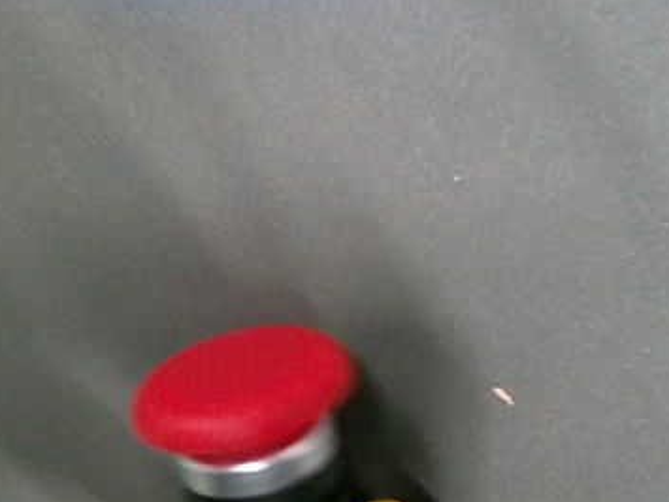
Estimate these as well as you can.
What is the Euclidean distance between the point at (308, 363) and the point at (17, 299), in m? approx 0.065 m
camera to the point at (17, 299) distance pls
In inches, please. Its depth is about 5.9 in.
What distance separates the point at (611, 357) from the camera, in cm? I'd estimate 13.8 cm.
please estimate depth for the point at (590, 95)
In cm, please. 12.7 cm.
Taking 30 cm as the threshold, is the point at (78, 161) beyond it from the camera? No.
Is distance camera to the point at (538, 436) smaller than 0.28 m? Yes.
